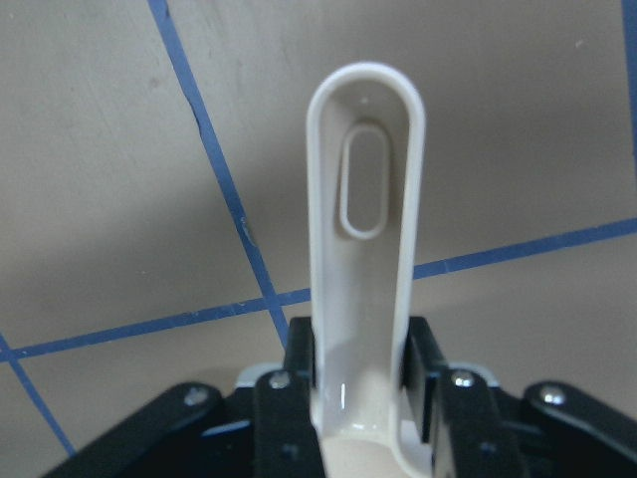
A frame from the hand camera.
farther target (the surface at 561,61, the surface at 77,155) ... The surface at 77,155.
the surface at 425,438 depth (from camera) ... 121mm.
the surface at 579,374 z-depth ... 296mm.
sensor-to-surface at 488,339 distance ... 298mm.
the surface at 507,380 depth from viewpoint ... 305mm.
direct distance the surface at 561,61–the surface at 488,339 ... 169mm.
